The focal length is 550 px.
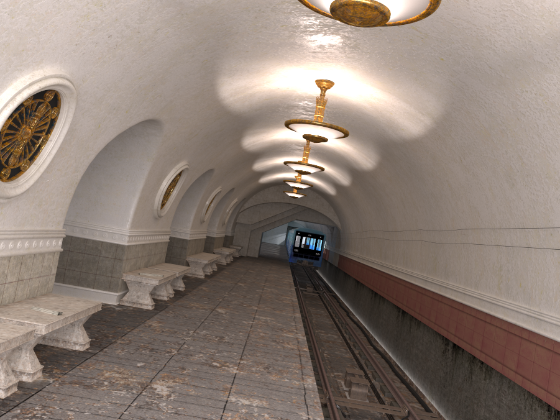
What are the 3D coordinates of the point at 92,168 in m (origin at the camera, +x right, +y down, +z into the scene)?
(-3.02, -0.68, 8.94)

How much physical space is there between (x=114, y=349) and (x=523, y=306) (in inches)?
193

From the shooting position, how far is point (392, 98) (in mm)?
8112

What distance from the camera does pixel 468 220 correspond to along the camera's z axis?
8.72 m

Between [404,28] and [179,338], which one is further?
[179,338]

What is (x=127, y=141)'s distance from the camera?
8541 mm

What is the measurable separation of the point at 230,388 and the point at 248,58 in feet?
13.4

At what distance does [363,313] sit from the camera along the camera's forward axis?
18.9m

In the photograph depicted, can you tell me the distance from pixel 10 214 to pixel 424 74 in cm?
479

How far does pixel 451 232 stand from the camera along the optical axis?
9.70 metres

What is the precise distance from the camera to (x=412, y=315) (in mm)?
12414

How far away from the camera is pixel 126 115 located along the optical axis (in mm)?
6552

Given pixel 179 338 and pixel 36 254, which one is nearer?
pixel 36 254

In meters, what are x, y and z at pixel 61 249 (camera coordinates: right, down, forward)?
(-2.48, 0.45, 6.34)

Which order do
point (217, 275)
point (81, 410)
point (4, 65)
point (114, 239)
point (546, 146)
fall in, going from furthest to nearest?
point (217, 275), point (114, 239), point (546, 146), point (81, 410), point (4, 65)

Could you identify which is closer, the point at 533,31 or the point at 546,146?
the point at 533,31

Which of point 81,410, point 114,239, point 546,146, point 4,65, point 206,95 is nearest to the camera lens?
point 4,65

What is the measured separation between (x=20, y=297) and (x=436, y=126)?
18.9 ft

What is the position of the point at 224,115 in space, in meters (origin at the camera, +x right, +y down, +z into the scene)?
(-0.98, -1.65, 9.67)

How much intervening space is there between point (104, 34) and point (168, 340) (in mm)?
3991

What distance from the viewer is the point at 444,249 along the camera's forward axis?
1026cm

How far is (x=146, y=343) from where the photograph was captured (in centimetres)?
676

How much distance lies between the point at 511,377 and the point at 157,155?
5.98 m
